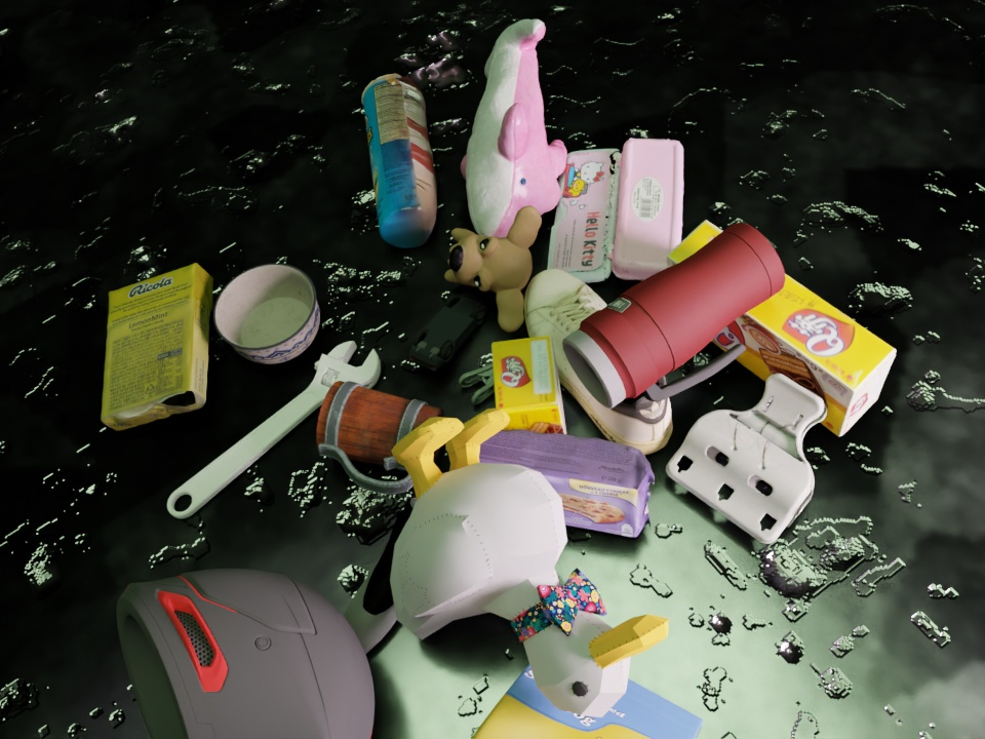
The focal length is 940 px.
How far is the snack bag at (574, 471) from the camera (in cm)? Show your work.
Edges: (479, 457), (652, 486)
Real size across the view ≈ 16.8 cm
Apparent size = √((652 − 479)² + (486 − 457)²) = 175 px
Depth = focal length × real size ÷ apparent size = 940 × 16.8 ÷ 175 = 90.2 cm
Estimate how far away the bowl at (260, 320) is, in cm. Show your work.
Edges: (213, 314), (319, 314)
Real size across the view ≈ 11.9 cm
Apparent size = 319 − 213 = 106 px
Depth = focal length × real size ÷ apparent size = 940 × 11.9 ÷ 106 = 105.5 cm
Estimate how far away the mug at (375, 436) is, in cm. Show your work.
Edges: (317, 444), (411, 480)
Real size across the view ≈ 10.1 cm
Apparent size = √((411 − 317)² + (480 − 444)²) = 101 px
Depth = focal length × real size ÷ apparent size = 940 × 10.1 ÷ 101 = 94.0 cm
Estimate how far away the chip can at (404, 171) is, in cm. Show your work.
Edges: (390, 73), (412, 248)
Real size across the view ≈ 21.5 cm
Apparent size = √((412 − 390)² + (248 − 73)²) = 176 px
Depth = focal length × real size ÷ apparent size = 940 × 21.5 ÷ 176 = 114.8 cm
